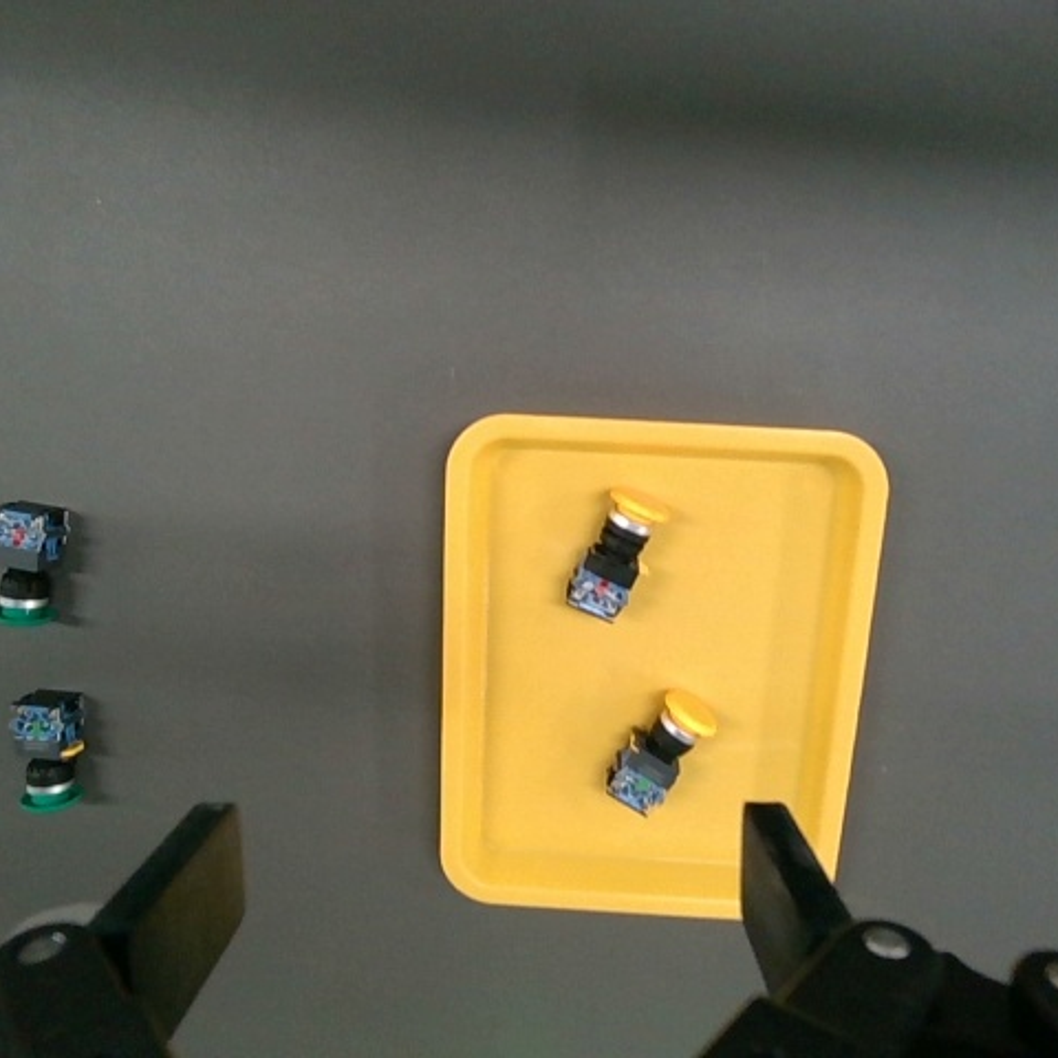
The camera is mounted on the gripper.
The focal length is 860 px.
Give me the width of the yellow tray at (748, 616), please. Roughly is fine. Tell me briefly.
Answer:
Best guess: 0.27 m.
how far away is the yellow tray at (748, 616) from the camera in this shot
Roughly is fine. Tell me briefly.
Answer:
Maybe 0.56 m.
